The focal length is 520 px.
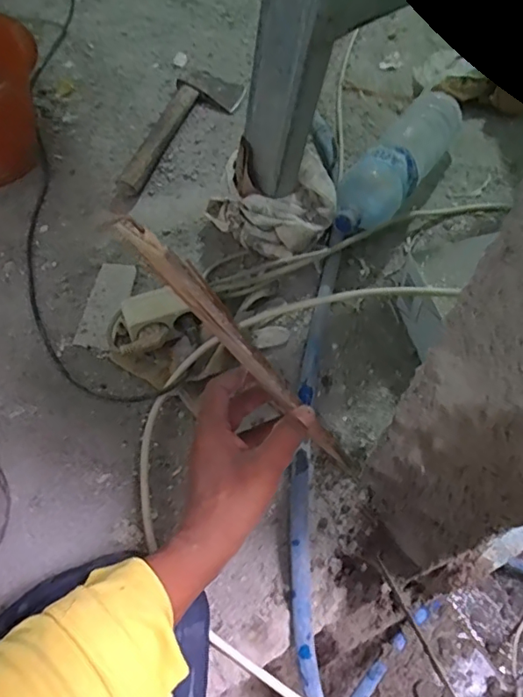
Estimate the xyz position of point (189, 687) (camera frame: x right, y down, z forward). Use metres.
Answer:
(-0.053, 0.250, 0.380)

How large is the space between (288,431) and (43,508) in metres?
0.323

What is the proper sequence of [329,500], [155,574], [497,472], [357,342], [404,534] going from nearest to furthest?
1. [497,472]
2. [155,574]
3. [404,534]
4. [329,500]
5. [357,342]

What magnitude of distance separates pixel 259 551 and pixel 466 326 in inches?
14.38

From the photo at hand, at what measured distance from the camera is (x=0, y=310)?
26.90 inches

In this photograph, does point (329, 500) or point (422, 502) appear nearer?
point (422, 502)

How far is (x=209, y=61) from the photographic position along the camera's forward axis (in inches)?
38.46

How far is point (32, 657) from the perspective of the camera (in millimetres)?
304

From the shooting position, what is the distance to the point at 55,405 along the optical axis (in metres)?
0.622

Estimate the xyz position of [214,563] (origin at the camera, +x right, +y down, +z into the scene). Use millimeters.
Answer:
(-34, 155, 373)

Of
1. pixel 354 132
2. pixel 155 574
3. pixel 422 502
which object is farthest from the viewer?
pixel 354 132

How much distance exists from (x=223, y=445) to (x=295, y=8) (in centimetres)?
37.5

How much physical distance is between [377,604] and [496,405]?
1.481ft

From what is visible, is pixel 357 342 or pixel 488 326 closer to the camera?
pixel 488 326

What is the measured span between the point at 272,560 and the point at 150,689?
0.227m

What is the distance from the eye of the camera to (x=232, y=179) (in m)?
0.670

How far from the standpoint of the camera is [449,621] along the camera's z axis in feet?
2.666

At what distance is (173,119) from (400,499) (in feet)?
2.280

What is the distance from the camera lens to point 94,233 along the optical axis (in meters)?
0.746

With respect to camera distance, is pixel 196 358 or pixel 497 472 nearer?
pixel 497 472

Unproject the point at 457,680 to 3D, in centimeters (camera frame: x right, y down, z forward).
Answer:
(29.5, 50.0, 77.6)

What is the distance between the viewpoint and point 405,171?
0.673 m

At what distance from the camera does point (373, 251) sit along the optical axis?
72.7 cm
